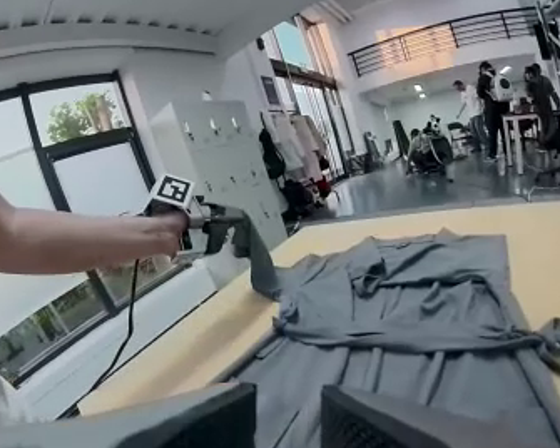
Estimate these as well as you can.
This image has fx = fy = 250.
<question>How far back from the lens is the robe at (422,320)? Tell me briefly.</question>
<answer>Relative to the camera, the robe at (422,320) sits at a depth of 0.326m.</answer>
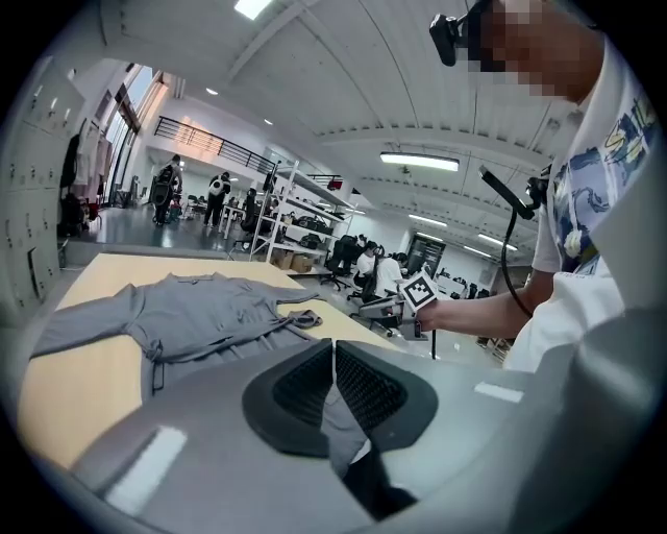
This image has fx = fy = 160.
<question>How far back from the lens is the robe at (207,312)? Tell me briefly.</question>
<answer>Relative to the camera, the robe at (207,312) sits at a depth of 0.390m.</answer>
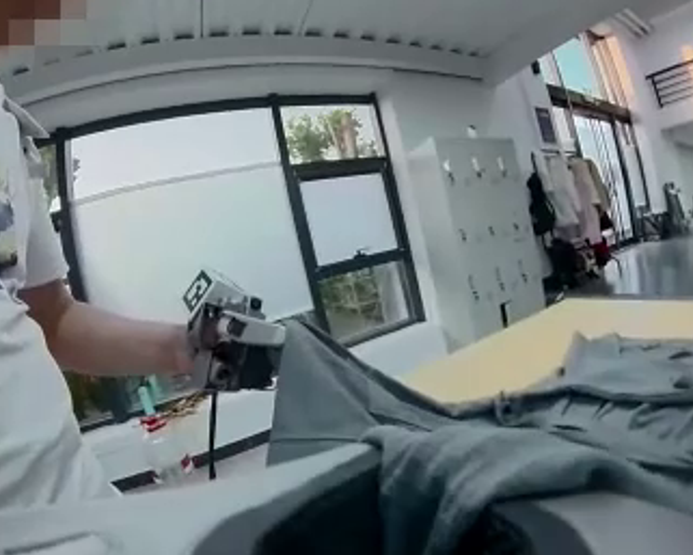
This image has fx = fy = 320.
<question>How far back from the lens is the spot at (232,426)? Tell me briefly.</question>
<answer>Relative to the camera, the spot at (232,426) sits at a depth of 2.152m.</answer>
